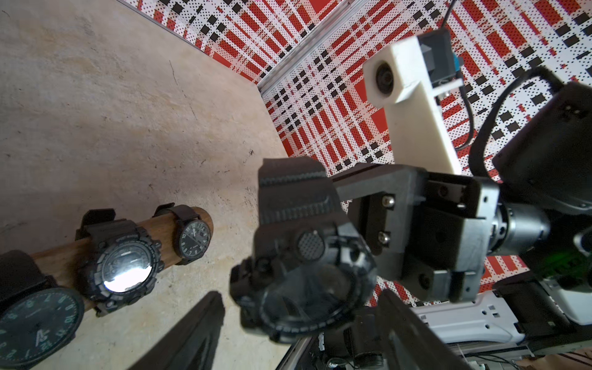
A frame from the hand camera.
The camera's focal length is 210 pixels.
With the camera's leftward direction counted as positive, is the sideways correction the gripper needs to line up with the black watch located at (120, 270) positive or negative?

positive

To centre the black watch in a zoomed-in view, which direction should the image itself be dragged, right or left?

right

